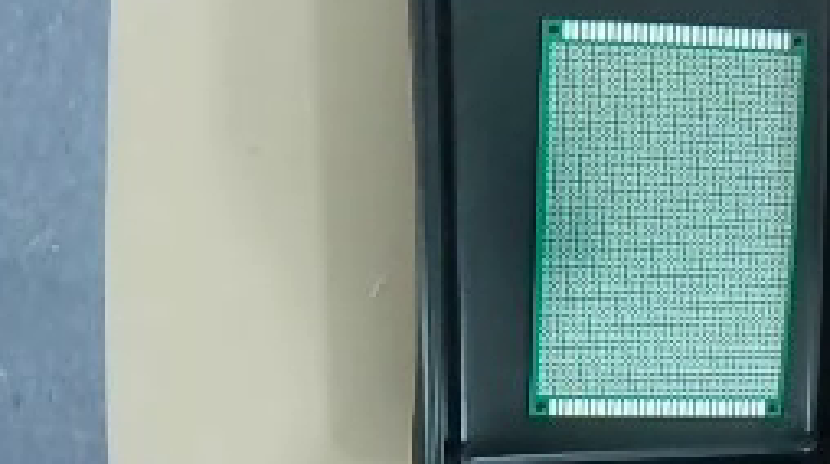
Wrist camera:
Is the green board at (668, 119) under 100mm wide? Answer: Yes.
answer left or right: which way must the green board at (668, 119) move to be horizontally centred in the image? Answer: left
